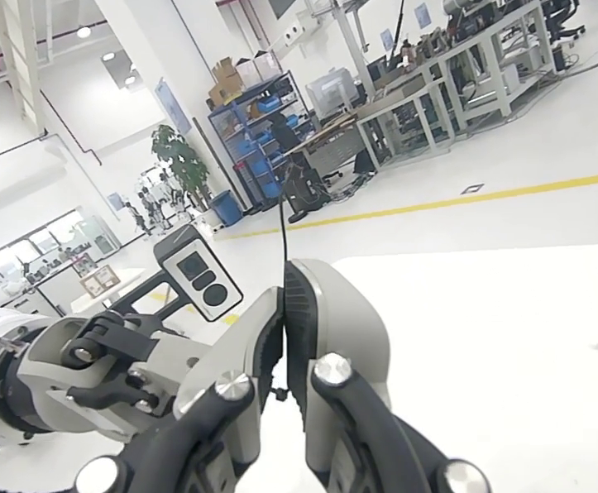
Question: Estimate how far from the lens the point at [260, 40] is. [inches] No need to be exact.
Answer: It's 268 inches away.

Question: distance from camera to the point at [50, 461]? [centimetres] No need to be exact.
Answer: It's about 206 centimetres away.

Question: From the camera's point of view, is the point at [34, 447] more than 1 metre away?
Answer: Yes

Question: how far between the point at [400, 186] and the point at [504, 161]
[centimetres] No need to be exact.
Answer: My estimate is 90 centimetres.

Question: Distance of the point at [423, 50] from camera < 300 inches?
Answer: Yes

